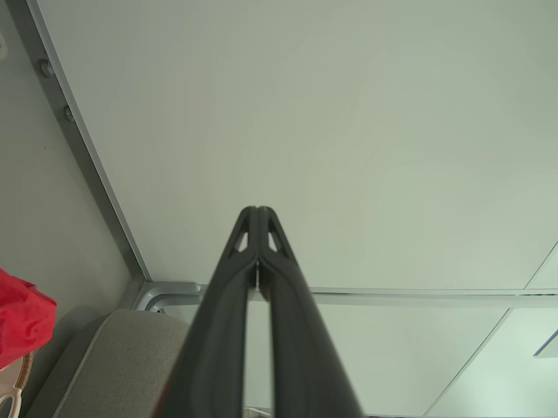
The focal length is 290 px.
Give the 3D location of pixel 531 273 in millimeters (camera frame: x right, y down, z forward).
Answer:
(669, 172, 797)

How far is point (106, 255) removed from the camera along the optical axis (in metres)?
0.764

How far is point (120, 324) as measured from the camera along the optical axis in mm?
620

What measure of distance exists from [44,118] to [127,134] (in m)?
0.179

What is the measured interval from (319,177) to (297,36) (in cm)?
28.8

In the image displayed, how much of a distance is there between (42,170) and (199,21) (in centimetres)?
44.8

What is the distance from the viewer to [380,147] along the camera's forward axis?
591mm

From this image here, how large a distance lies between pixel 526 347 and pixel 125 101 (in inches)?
52.97

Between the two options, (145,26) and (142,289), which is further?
(142,289)

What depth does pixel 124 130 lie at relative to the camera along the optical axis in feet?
1.886

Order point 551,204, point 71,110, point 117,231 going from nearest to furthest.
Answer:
point 71,110 < point 551,204 < point 117,231

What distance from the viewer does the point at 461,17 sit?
1.468 feet

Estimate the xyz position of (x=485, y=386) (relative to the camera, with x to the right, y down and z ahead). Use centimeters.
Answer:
(77.8, 67.5, 112.6)

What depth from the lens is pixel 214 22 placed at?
458 millimetres

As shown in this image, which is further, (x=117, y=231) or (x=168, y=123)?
(x=117, y=231)

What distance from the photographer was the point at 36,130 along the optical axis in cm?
52.4

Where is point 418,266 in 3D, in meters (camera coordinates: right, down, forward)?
(0.371, 0.154, 0.798)

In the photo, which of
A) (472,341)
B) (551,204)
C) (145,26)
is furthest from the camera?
(472,341)

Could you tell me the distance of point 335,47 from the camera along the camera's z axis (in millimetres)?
482

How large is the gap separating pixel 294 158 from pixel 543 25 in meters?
0.454

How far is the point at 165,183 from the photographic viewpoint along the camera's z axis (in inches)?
25.81

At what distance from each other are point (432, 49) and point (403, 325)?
0.799 metres

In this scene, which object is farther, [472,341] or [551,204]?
[472,341]
